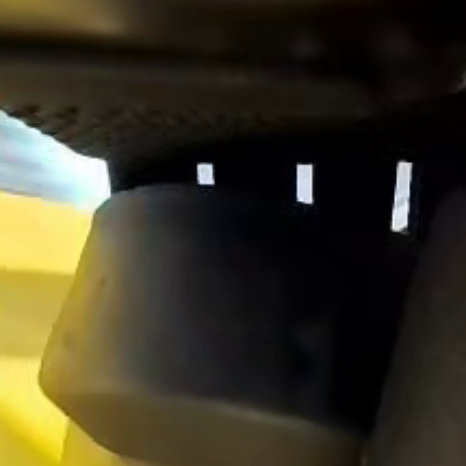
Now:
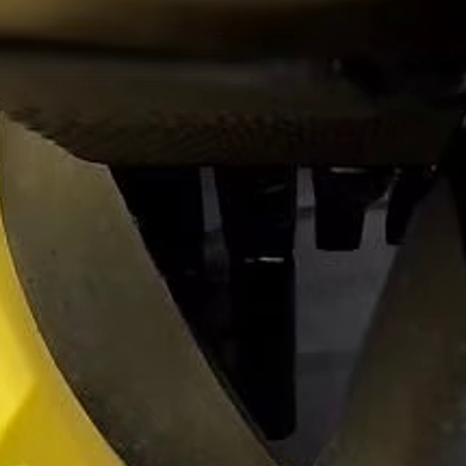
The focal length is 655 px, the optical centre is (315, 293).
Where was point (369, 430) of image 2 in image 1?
on the gripper
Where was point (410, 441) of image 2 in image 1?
on the gripper
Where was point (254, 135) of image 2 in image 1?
on the gripper
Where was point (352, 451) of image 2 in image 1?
on the gripper
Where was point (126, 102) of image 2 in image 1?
on the gripper
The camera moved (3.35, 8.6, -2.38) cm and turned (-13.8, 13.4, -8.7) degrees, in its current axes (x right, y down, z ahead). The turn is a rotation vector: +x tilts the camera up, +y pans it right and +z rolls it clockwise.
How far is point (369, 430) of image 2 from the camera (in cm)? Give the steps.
Same point in image 1: it moves with the camera, so can't triangulate
Depth ≈ 6.7 cm
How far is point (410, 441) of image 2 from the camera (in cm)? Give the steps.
Same point in image 1: it moves with the camera, so can't triangulate
Depth ≈ 6.2 cm
